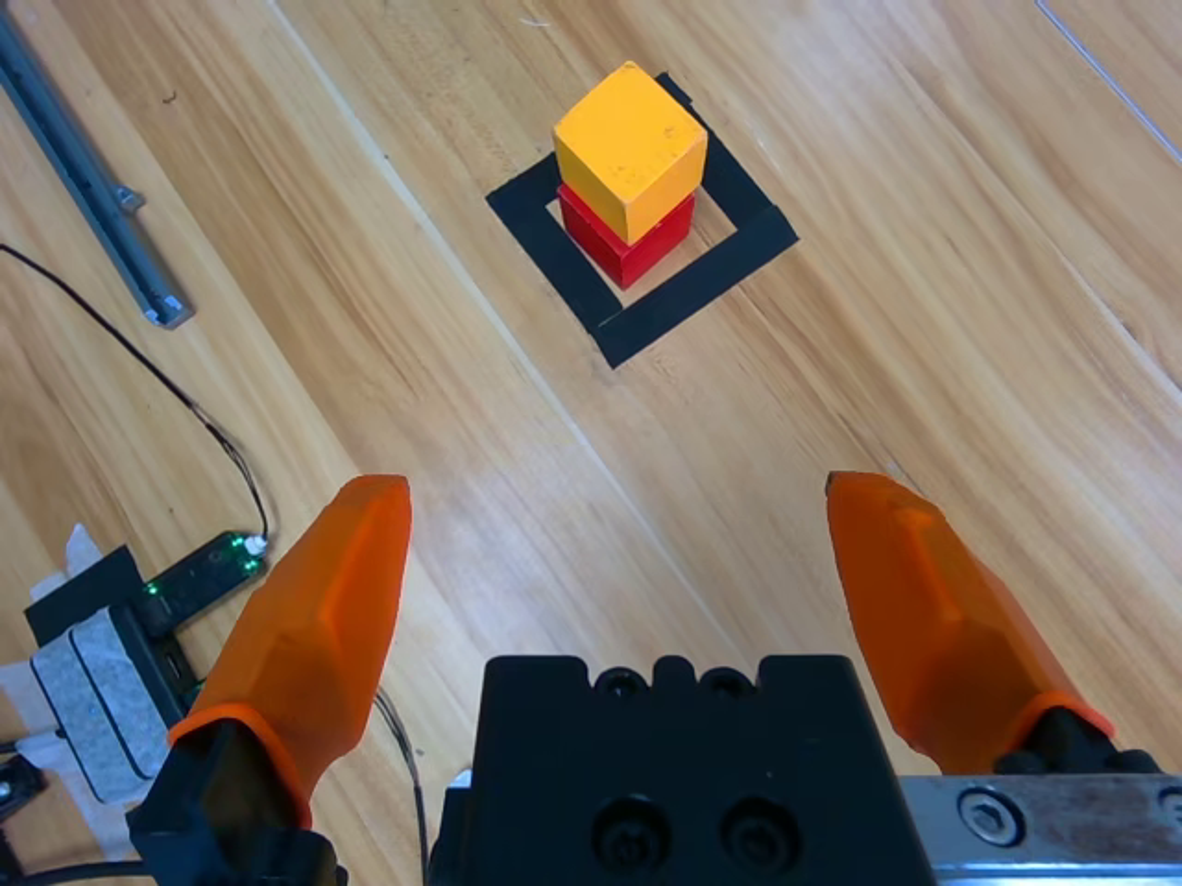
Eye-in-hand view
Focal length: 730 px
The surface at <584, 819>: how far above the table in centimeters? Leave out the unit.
24.8
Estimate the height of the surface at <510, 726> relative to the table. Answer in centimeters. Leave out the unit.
24.0
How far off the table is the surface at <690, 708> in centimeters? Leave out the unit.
23.7
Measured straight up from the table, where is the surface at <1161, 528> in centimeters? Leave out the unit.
0.0
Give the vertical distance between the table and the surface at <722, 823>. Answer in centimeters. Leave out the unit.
24.7
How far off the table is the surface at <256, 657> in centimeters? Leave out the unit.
22.6
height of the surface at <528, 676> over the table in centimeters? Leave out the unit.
23.5
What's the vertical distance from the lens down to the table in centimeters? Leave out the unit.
31.7
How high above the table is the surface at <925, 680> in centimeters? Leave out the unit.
20.5
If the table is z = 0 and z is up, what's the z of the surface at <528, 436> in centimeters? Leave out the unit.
0.0
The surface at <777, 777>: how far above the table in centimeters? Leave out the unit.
24.3
